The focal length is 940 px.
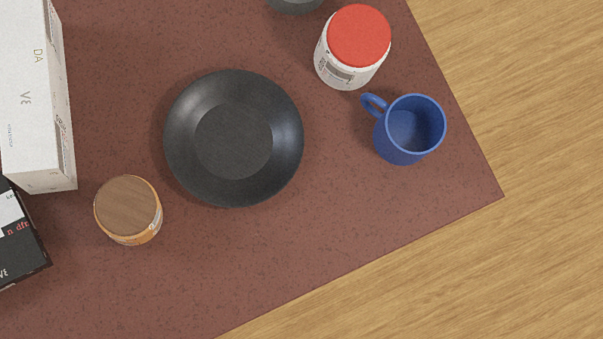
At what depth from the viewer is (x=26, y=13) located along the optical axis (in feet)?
3.39

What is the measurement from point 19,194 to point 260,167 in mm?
303

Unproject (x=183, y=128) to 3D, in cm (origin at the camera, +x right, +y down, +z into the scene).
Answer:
(-15.1, -5.2, 119.0)

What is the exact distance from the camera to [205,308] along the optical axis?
45.98 inches

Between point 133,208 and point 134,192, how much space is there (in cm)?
1.9

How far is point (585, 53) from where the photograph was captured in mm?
2199

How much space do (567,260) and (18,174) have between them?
1.44 meters

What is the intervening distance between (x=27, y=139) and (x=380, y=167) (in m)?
0.45

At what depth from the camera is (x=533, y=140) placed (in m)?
2.15

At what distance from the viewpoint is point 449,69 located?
2158 millimetres

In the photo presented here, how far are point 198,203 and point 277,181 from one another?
10.5cm

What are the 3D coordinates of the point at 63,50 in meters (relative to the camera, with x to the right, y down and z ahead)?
(-0.305, -0.152, 1.196)

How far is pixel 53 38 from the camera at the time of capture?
1102 millimetres

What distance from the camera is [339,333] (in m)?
2.04

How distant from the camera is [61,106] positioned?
1.10 metres

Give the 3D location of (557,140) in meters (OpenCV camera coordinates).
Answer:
(0.588, -0.066, 2.158)

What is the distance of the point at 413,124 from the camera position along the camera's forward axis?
123.0cm

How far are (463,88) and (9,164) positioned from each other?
1.35m
